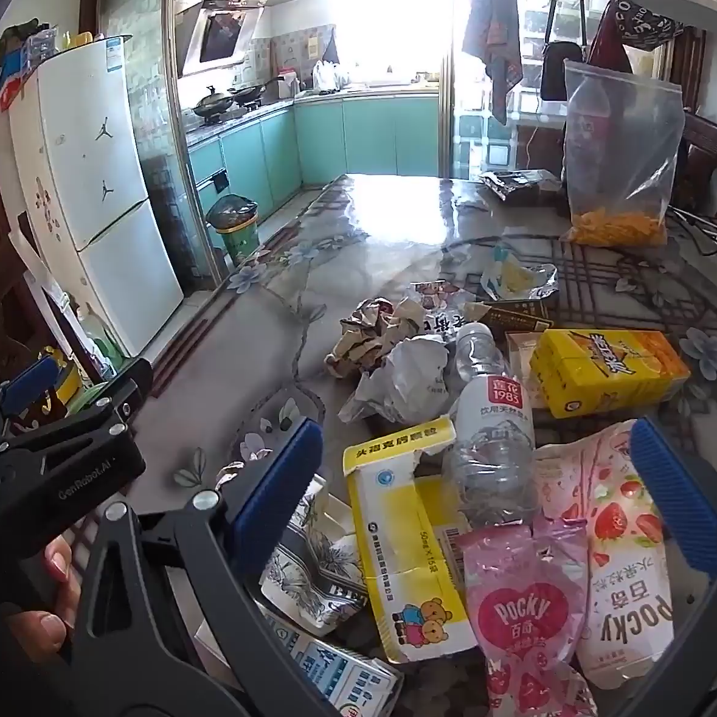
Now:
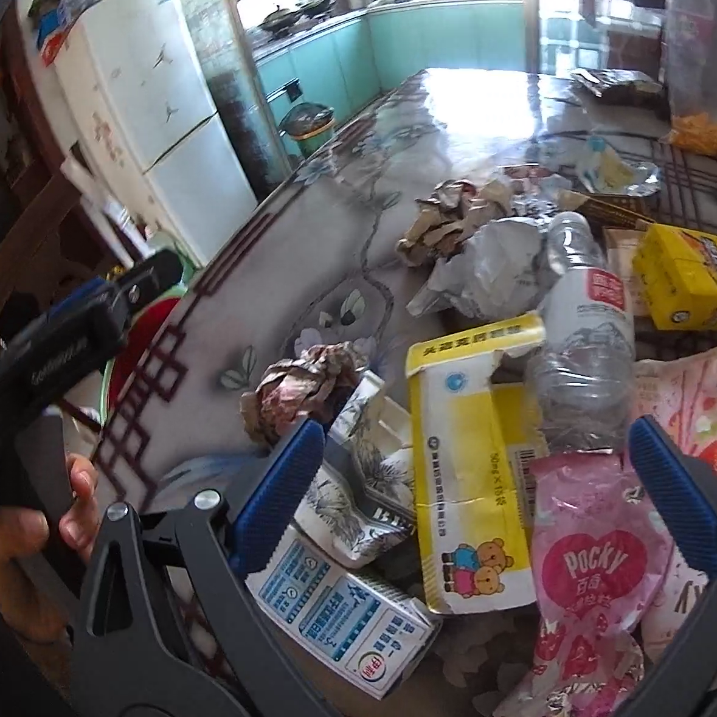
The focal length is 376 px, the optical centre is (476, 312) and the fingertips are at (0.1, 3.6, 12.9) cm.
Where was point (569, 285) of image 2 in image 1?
[473, 391]
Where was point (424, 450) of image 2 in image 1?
[366, 534]
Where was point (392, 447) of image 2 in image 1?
[338, 535]
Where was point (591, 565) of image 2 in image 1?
[520, 613]
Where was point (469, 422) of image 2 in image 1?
[400, 509]
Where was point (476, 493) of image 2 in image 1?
[413, 564]
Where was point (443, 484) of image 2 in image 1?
[385, 560]
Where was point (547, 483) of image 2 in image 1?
[471, 552]
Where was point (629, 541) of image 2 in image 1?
[549, 590]
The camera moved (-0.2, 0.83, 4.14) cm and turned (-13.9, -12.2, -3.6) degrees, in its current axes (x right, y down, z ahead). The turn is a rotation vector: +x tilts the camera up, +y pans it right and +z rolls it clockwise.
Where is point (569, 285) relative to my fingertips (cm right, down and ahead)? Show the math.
Match in image 1: (473, 391)
Lens distortion: too large to triangulate
Depth by eye ≈ 19.1 cm
Right of the camera = (x - centre x) × depth / focal length = (569 - 476) × 19.1 / 376 = 4.7 cm
Down from the camera = (y - centre y) × depth / focal length = (285 - 312) × 19.1 / 376 = -1.4 cm
Offset = (right, down, depth) - fingertips = (4.7, -1.4, 19.1) - (0.1, 3.6, 12.9) = (4.6, -5.0, 6.2) cm
Between the fingers? no
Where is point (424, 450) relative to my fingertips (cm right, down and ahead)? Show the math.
Match in image 1: (366, 534)
Lens distortion: too large to triangulate
Depth by eye ≈ 16.0 cm
Right of the camera ≈ -2.3 cm
Down from the camera ≈ 6.2 cm
Offset = (right, down, depth) - fingertips = (-2.3, 6.2, 16.0) - (0.1, 3.6, 12.9) = (-2.4, 2.6, 3.1) cm
Between the fingers? no
